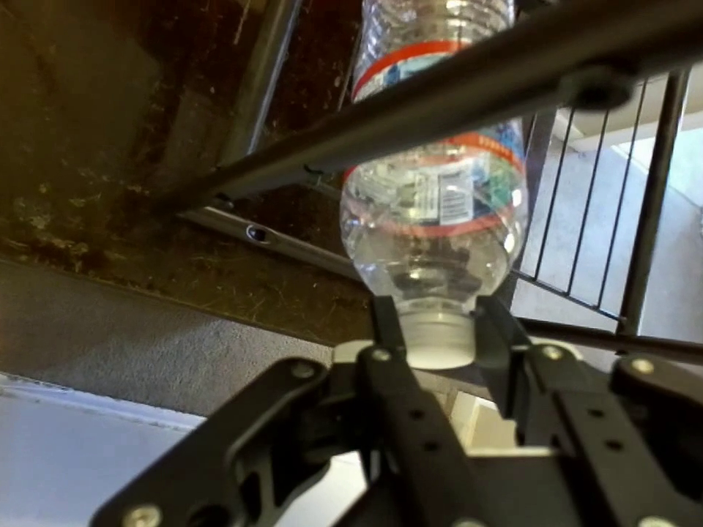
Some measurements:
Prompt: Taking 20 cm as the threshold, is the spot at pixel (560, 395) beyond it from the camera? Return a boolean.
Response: False

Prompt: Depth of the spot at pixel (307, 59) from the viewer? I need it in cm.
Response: 41 cm.

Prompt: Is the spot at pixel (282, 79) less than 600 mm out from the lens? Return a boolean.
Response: True

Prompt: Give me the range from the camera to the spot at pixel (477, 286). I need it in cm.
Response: 16 cm.

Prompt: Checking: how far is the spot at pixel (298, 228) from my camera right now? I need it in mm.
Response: 396 mm.

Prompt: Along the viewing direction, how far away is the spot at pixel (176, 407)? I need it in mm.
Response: 1093 mm.

